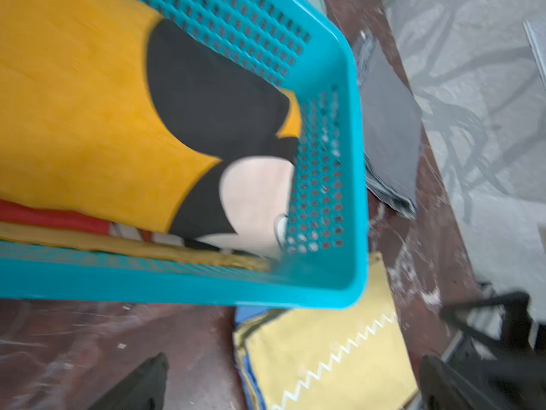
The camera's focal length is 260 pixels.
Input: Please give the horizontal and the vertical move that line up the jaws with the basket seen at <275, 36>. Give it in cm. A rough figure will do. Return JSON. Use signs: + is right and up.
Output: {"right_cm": -1, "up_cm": 13}
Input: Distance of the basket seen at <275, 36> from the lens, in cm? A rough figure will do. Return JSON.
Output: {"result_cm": 26}
